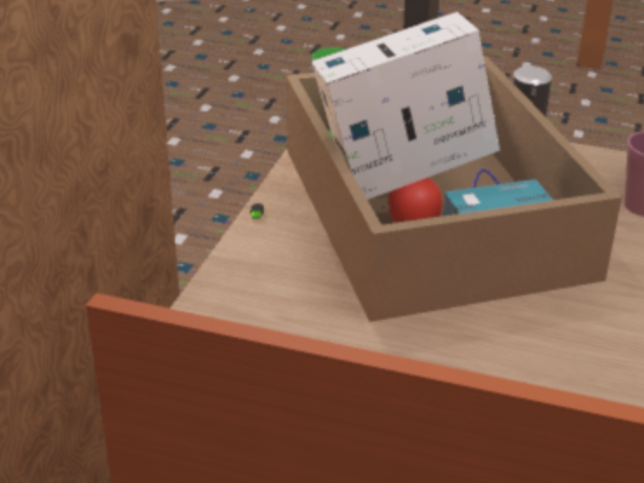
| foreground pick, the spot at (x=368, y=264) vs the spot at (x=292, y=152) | spot at (x=368, y=264) |
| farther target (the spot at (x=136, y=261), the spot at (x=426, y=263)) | spot at (x=136, y=261) |
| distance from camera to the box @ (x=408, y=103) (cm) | 119 |
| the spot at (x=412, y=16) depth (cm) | 258 |
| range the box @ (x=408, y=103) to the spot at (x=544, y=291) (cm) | 27 |
